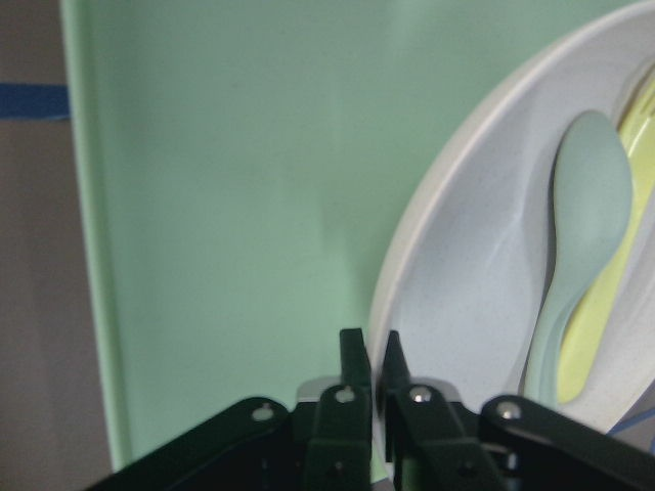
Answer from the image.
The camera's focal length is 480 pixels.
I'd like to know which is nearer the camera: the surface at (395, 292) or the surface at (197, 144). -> The surface at (395, 292)
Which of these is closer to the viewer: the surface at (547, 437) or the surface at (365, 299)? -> The surface at (547, 437)
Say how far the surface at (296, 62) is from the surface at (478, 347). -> 0.131 m
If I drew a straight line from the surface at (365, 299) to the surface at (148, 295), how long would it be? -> 0.101 m
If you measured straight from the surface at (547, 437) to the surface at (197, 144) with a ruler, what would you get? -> 0.145 m
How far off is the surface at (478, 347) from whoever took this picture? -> 0.188 m
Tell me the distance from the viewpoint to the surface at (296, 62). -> 0.184 m
